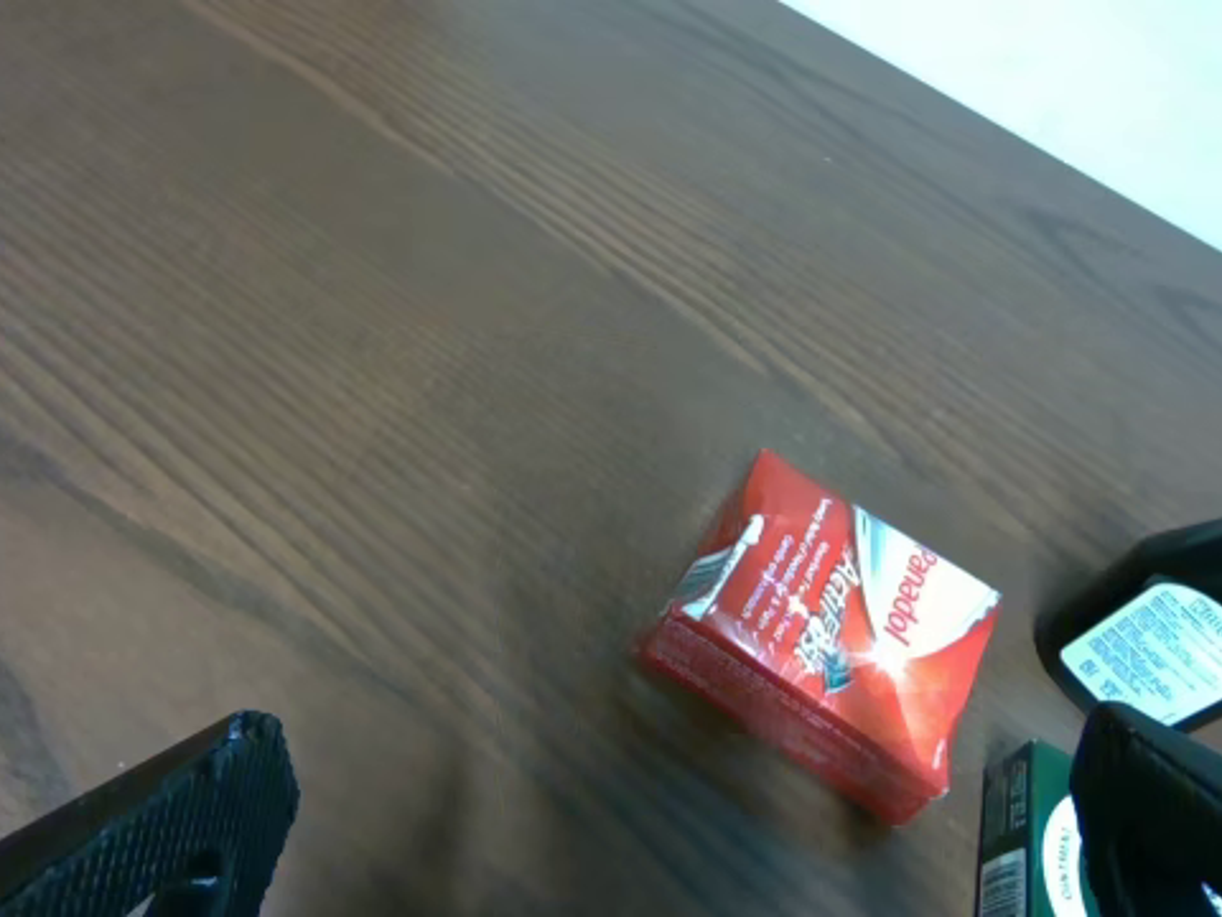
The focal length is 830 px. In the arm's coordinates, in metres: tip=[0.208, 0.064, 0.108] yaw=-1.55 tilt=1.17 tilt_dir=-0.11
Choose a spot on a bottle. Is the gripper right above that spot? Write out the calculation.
Bottle: at (1197, 625)
Spot straight below the gripper: below the image
Offset right in the image ≈ 0.178 m
Offset up in the image ≈ 0.076 m
Image right, in the arm's axes = (cos(yaw), sin(yaw)) = (cos(-1.55), sin(-1.55)) = (0.021, -1.000)
Image up, in the arm's axes = (-sin(yaw), cos(yaw)) = (1.000, 0.021)
Move = offset right × image right + offset up × image up = 0.178 × (0.021, -1.000) + 0.076 × (1.000, 0.021) = (0.080, -0.176) m
New position = tip + move = (0.208, 0.064) + (0.080, -0.176) = (0.288, -0.112) m
Length of the move = √(0.080² + (-0.176)²) = 0.193 m
Lined up (within 0.02 m)? 0.193 ≥ 0.02, so no
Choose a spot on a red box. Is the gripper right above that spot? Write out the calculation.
Red box: at (823, 627)
Spot straight below the gripper: below the image
Offset right in the image ≈ 0.073 m
Offset up in the image ≈ 0.072 m
Image right, in the arm's axes = (cos(yaw), sin(yaw)) = (cos(-1.55), sin(-1.55)) = (0.021, -1.000)
Image up, in the arm's axes = (-sin(yaw), cos(yaw)) = (1.000, 0.021)
Move = offset right × image right + offset up × image up = 0.073 × (0.021, -1.000) + 0.072 × (1.000, 0.021) = (0.074, -0.071) m
New position = tip + move = (0.208, 0.064) + (0.074, -0.071) = (0.282, -0.007) m
Length of the move = √(0.074² + (-0.071)²) = 0.103 m
Lined up (within 0.02 m)? 0.103 ≥ 0.02, so no
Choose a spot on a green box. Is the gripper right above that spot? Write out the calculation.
Green box: at (1032, 869)
Spot straight below the gripper: below the image
Offset right in the image ≈ 0.127 m
Offset up in the image ≈ 0.017 m
Image right, in the arm's axes = (cos(yaw), sin(yaw)) = (cos(-1.55), sin(-1.55)) = (0.021, -1.000)
Image up, in the arm's axes = (-sin(yaw), cos(yaw)) = (1.000, 0.021)
Move = offset right × image right + offset up × image up = 0.127 × (0.021, -1.000) + 0.017 × (1.000, 0.021) = (0.020, -0.127) m
New position = tip + move = (0.208, 0.064) + (0.020, -0.127) = (0.228, -0.063) m
Length of the move = √(0.020² + (-0.127)²) = 0.129 m
Lined up (within 0.02 m)? 0.129 ≥ 0.02, so no
